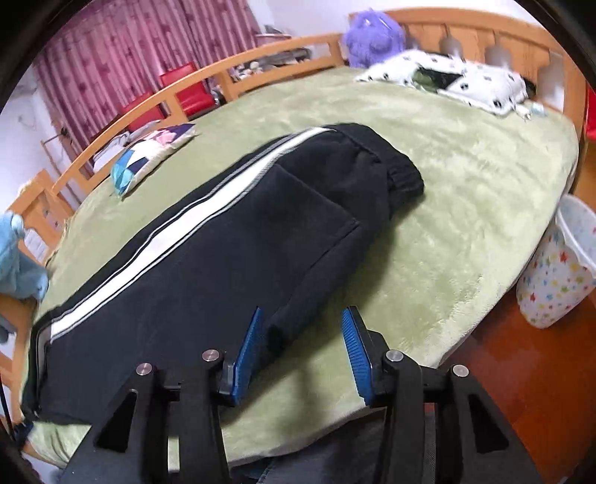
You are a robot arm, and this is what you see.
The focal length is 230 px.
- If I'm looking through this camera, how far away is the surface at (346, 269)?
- It's 14.8 cm away.
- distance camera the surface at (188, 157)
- About 55.0 cm from the camera.
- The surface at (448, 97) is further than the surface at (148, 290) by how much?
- The surface at (448, 97) sits 23.6 cm further back.
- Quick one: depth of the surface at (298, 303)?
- Approximately 14.3 cm.
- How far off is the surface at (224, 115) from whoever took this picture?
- Somewhere near 79.6 cm.
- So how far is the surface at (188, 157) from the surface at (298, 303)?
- 59.9 cm or so.
